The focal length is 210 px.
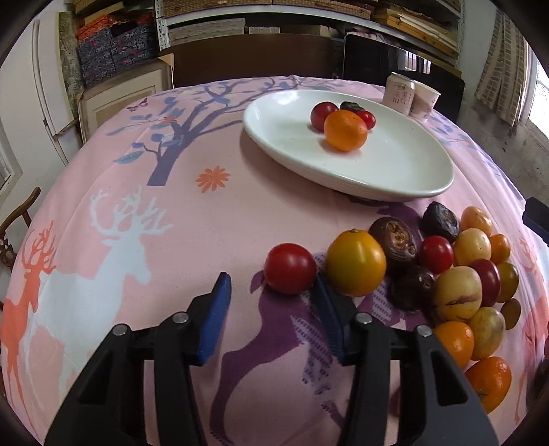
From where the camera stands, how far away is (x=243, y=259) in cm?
13.6

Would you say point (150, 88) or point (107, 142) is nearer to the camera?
point (107, 142)

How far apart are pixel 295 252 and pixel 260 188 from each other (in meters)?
0.083

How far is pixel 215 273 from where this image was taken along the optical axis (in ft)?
0.424

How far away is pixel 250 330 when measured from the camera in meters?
0.108

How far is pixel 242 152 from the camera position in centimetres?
21.1

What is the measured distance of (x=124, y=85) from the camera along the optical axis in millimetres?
705

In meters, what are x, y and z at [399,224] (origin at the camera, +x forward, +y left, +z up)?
(0.128, -0.090, 0.001)

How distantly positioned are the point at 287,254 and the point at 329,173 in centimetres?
6.4

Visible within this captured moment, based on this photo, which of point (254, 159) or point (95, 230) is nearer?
point (95, 230)

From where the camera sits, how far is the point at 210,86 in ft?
1.280

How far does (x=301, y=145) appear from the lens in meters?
0.213

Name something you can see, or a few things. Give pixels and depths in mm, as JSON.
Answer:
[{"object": "red tomato", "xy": [290, 268], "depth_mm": 108}, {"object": "yellow-orange fruit", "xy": [356, 262], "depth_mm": 98}]

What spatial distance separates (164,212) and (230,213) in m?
0.058

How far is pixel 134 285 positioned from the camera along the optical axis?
119 mm

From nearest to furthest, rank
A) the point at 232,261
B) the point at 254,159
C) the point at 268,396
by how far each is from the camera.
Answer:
the point at 268,396 < the point at 232,261 < the point at 254,159

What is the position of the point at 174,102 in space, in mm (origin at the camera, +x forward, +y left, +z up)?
(332, 189, 243)

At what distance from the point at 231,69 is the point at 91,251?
1048 millimetres
